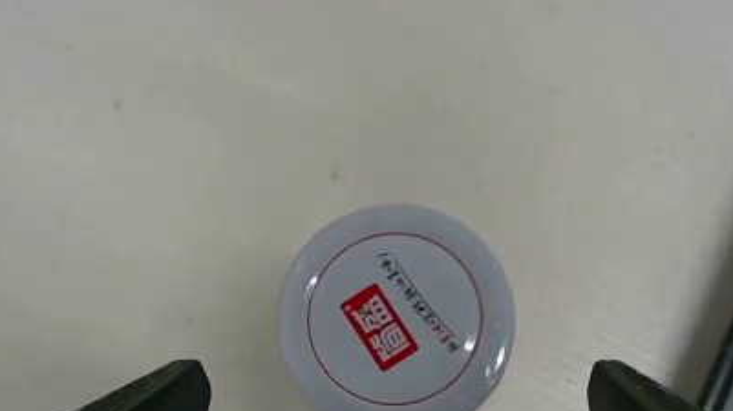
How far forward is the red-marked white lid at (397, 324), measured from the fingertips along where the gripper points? 1.0 in ahead.
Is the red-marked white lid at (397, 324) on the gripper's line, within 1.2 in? yes
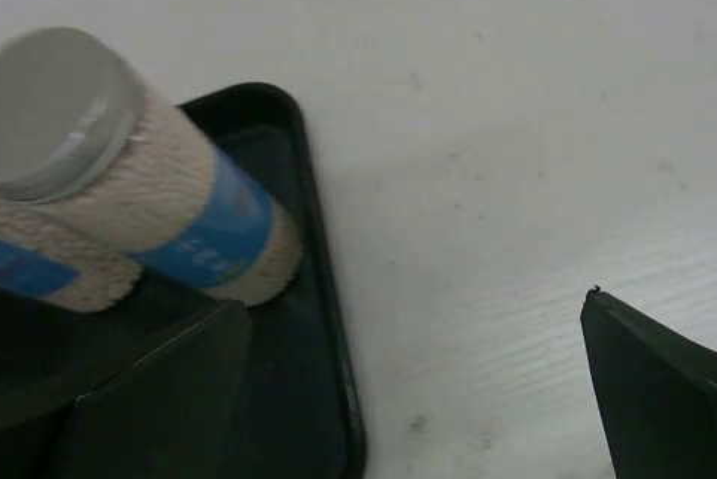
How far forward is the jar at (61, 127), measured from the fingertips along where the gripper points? 2.1 in ahead.
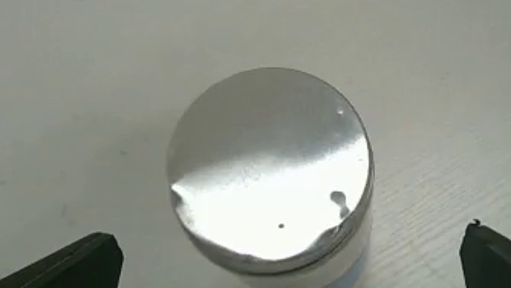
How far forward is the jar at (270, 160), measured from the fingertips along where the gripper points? 1.0 in ahead.
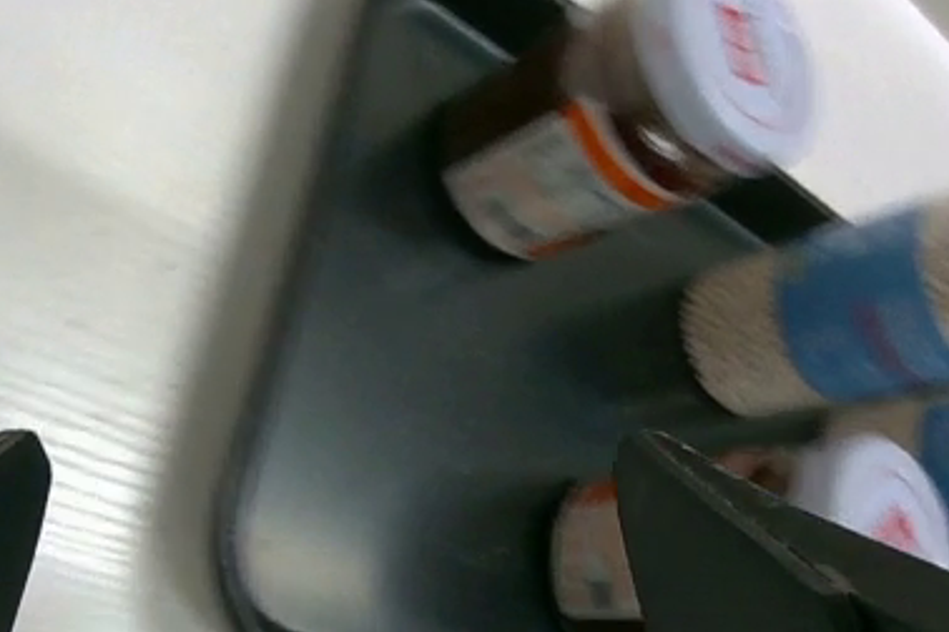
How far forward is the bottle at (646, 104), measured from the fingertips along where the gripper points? 4.8 in ahead.
